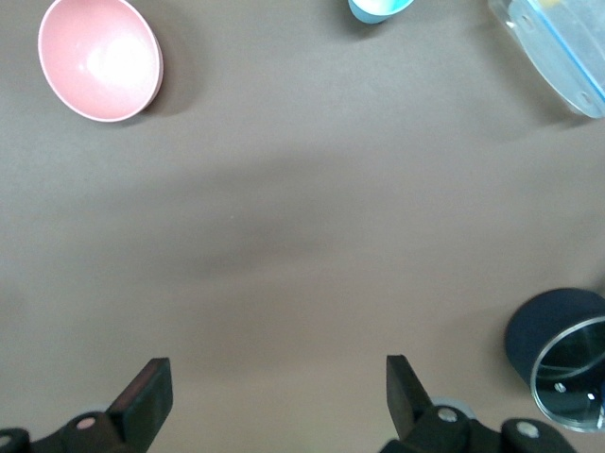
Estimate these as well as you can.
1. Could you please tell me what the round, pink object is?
It looks like a pink bowl.
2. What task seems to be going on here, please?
Possibly picking up or sorting kitchenware
3. Would you say the pink bowl at (x=99, y=58) lies more than 0.68 m from where the camera is? Return a boolean.
false
4. What distance separates the surface at (x=243, y=395) from the camera in metres?
0.596
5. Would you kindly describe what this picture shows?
A robot's black gripper fingers reach over a plain greyish surface holding a pink bowl, a partly visible light blue cup or bowl, a clear container with a blue edge, and a dark cylindrical container with a shiny rim.
